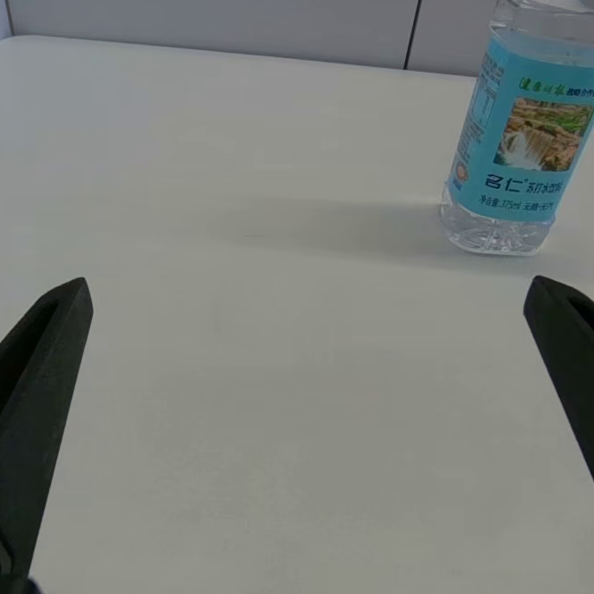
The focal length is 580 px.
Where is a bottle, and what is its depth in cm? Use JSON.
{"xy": [564, 33], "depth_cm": 25.3}
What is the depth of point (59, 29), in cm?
58.4
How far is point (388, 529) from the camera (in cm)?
19.6
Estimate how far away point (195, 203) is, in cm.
35.1
